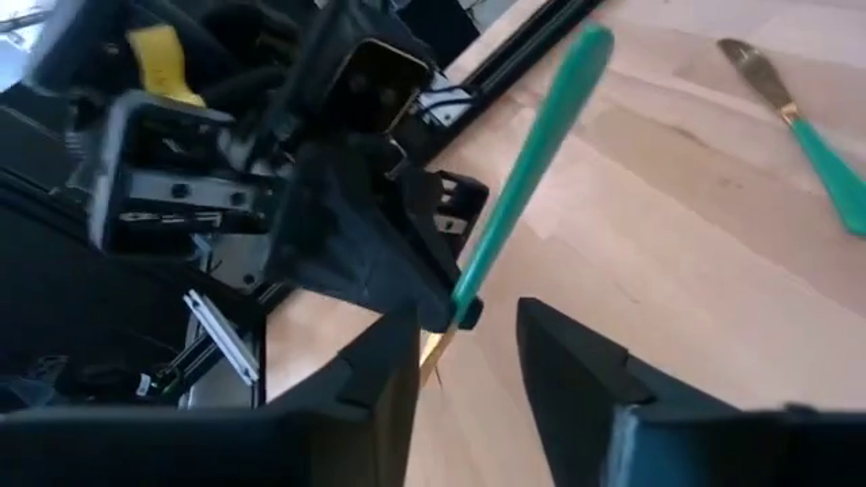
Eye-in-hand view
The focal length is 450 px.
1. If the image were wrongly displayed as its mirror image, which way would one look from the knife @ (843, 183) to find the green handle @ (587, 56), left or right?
right
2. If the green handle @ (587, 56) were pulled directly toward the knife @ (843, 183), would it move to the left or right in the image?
right
